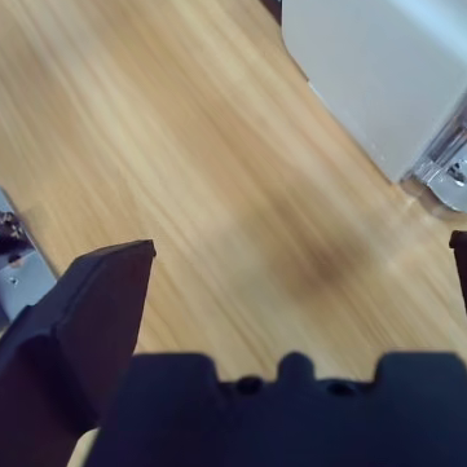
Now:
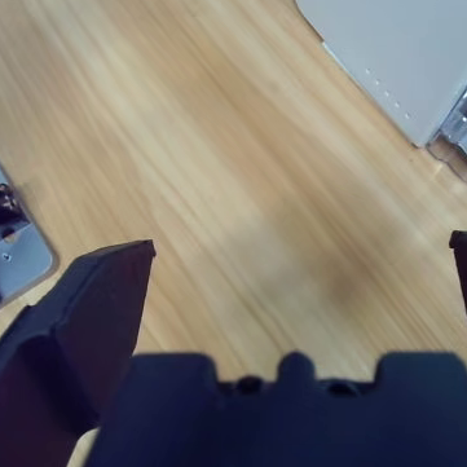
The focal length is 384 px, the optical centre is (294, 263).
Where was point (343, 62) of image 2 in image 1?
[326, 101]
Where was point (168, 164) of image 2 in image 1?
[164, 194]
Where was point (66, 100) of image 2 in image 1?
[67, 130]
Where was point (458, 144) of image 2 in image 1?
[427, 184]
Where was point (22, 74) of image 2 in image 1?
[24, 103]
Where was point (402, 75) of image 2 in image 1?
[379, 122]
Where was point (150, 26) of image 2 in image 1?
[147, 59]
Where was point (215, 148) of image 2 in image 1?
[207, 179]
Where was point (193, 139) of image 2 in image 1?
[187, 170]
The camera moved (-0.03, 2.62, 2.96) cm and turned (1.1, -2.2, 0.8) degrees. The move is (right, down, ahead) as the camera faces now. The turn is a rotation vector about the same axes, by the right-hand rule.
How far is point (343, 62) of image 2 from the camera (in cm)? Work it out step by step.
Match in image 1: (326, 101)
Lens distortion: small
Corrected for the turn = (326, 101) rotated by (-1.1, 2.2, -0.8) degrees = (338, 108)
Parallax in y = 108 - 62 = 46 px
Pixels from centre = 108 - 263 = -155 px
Depth = (focal length × move down - pixels from centre × move ahead) / parallax = (384 × 2.62 - (-155) × 2.96) / 46 = (1006.08 - (-458.8)) / 46 = 1464.88 / 46 = 31.8 cm
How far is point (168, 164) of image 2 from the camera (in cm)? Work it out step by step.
Match in image 1: (164, 194)
Lens distortion: small
Corrected for the turn = (164, 194) rotated by (-1.1, 2.2, -0.8) degrees = (180, 204)
Parallax in y = 204 - 164 = 40 px
Pixels from centre = 204 - 263 = -59 px
Depth = (focal length × move down - pixels from centre × move ahead) / parallax = (384 × 2.62 - (-59) × 2.96) / 40 = (1006.08 - (-174.64)) / 40 = 1180.72 / 40 = 29.5 cm
